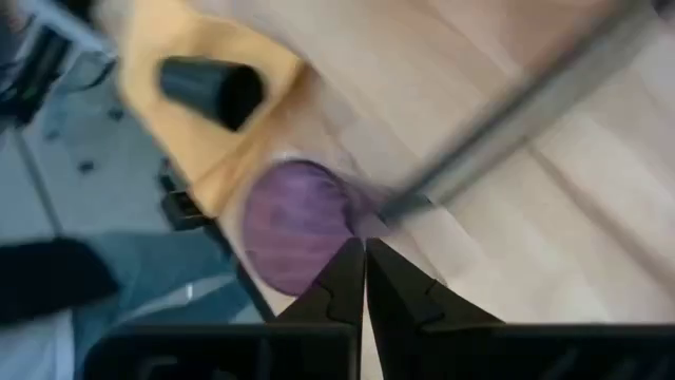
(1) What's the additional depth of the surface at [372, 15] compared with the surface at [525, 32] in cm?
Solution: 5.3
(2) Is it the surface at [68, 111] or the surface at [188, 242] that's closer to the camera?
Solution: surface at [188, 242]
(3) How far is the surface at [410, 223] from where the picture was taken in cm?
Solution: 34.5
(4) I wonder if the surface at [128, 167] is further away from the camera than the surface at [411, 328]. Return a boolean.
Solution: true
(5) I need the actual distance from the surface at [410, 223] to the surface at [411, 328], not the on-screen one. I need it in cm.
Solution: 29.0
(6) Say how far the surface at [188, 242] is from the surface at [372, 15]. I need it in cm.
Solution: 36.9
